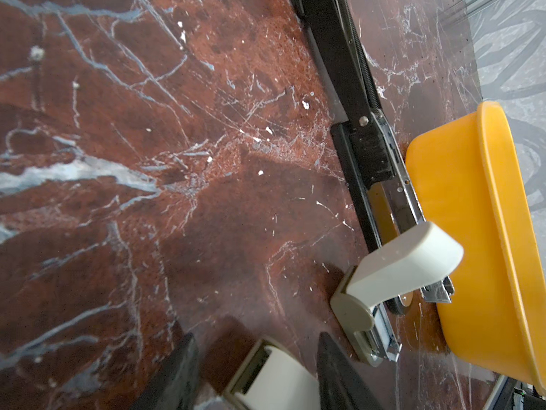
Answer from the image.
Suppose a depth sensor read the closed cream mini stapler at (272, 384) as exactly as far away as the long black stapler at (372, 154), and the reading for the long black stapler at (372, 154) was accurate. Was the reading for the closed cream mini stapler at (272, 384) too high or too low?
too high
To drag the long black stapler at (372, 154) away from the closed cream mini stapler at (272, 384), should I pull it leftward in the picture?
no
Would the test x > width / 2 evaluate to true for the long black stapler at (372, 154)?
yes
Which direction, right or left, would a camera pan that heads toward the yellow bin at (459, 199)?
right
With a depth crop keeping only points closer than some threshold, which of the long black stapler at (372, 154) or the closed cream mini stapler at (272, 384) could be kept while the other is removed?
the closed cream mini stapler
